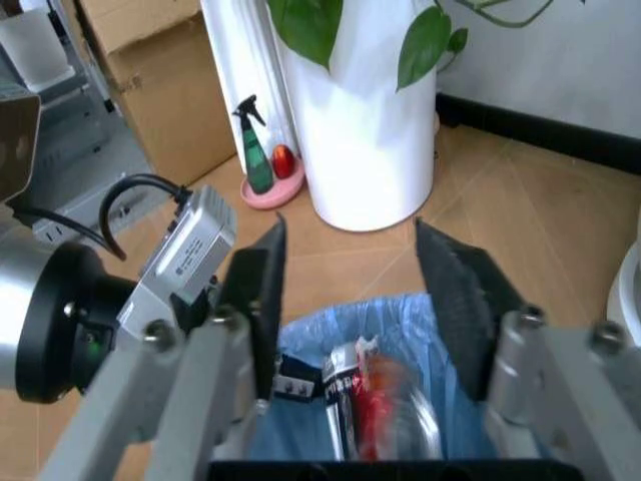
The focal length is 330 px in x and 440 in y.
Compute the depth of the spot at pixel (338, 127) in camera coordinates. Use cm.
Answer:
roughly 70.5 centimeters
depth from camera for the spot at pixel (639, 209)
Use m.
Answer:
roughly 0.682 meters
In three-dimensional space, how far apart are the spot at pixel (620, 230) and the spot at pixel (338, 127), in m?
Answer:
roughly 0.605 meters
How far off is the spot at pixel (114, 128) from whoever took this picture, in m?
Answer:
roughly 1.619 meters
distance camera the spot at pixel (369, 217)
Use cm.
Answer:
roughly 81.4 centimeters
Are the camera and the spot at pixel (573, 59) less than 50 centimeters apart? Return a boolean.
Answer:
false
